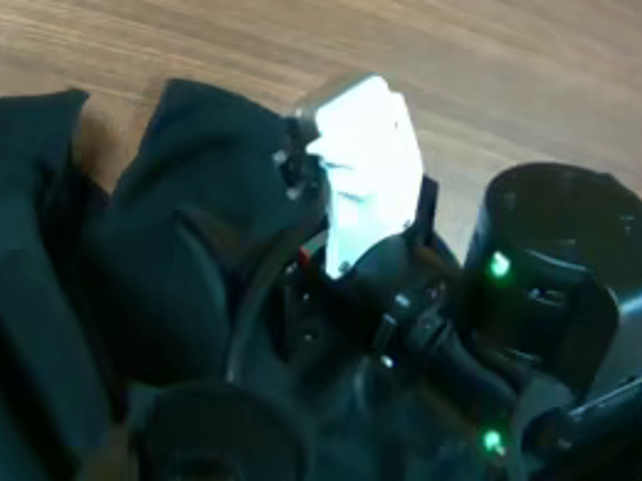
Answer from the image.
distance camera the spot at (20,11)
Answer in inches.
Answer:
17 in
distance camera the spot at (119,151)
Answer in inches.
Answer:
18 in
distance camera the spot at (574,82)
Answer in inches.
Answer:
24 in
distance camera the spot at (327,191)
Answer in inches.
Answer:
14 in
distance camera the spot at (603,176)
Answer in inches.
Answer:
12 in
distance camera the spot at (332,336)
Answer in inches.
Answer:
15 in
